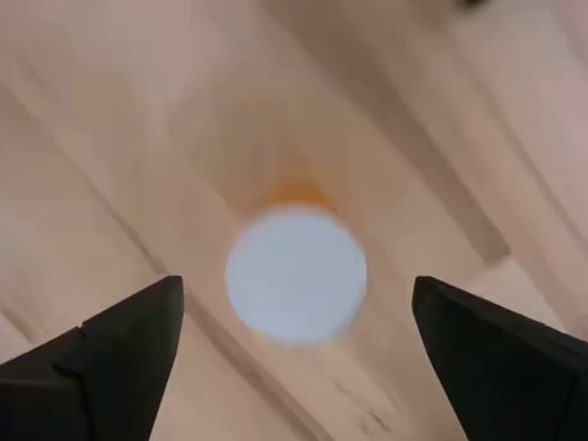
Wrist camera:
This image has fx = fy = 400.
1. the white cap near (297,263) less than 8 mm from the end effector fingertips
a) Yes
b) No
b) No
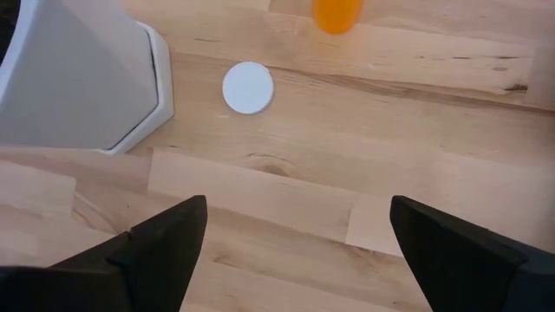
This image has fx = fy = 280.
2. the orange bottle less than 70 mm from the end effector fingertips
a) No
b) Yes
a) No
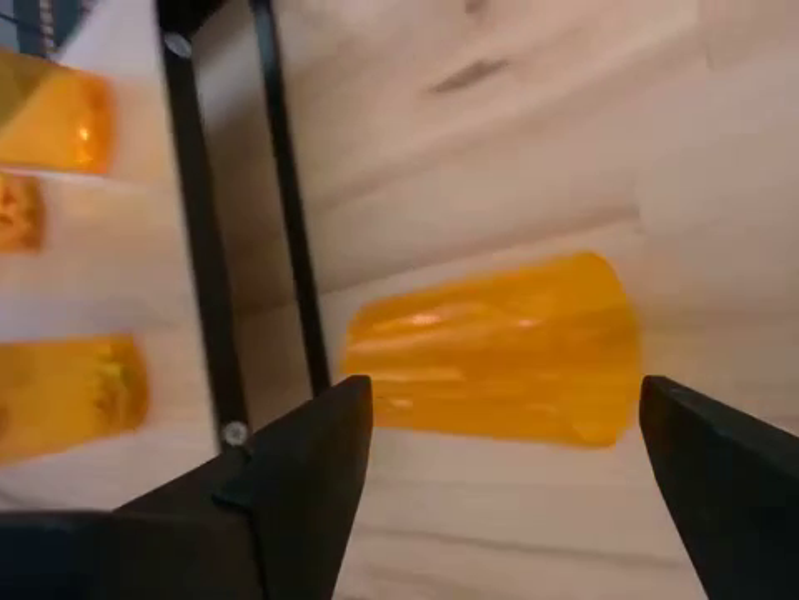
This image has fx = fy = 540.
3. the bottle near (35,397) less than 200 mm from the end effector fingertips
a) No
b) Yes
b) Yes
